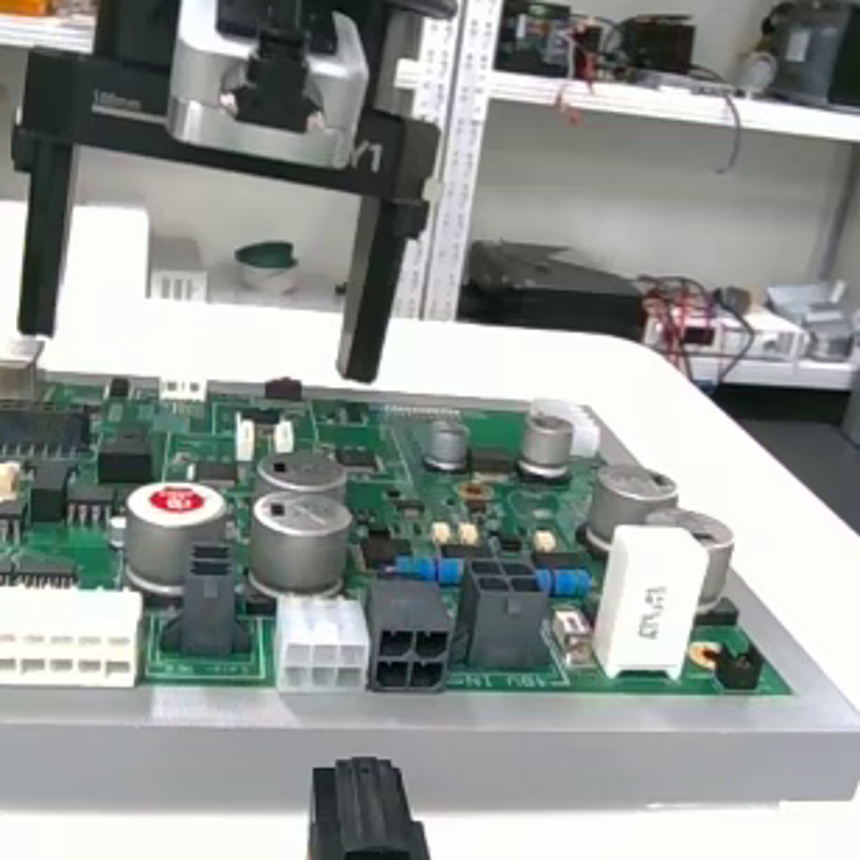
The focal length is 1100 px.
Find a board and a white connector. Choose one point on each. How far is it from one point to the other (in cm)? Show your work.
Board: pixel (392, 484), depth ≈ 26.9 cm
White connector: pixel (308, 646), depth ≈ 18.0 cm
Offset in the image plane ≈ 2.8 cm
Depth offset = 26.9 - 18.0 = 8.9 cm
Total distance = sqrt(offset in the image plane^2 + depth offset^2) = sqrt(2.8^2 + 8.9^2) = 9.3 cm
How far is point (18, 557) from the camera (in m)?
0.21
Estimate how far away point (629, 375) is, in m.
0.88
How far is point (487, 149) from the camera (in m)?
2.99
